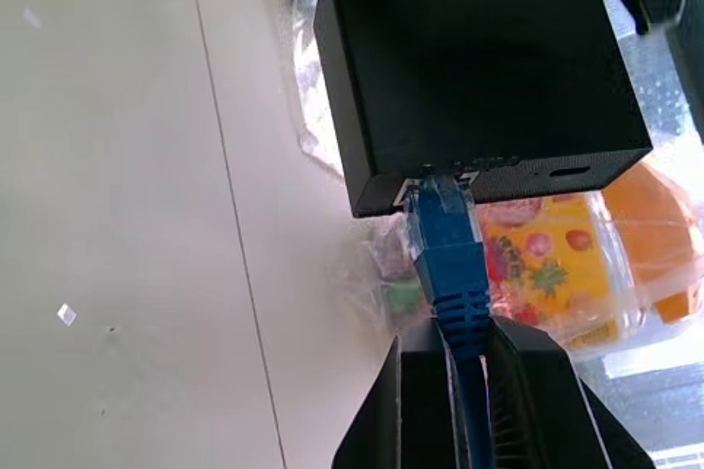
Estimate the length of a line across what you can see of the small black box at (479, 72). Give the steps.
Actual size: about 5.4 cm
Edges: (328, 90), (620, 56)
Size in the image = sqrt((620 - 328)^2 + (90 - 56)^2) = 294 px
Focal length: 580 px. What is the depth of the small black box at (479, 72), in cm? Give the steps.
Distance = focal length * actual size / size in the image = 580 * 5.4 / 294 = 10.7 cm
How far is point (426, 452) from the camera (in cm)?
6.7
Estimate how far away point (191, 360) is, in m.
0.237
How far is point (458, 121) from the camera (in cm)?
9.6
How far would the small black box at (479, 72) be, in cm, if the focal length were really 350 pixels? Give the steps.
Distance = focal length * actual size / size in the image = 350 * 5.4 / 294 = 6.4 cm
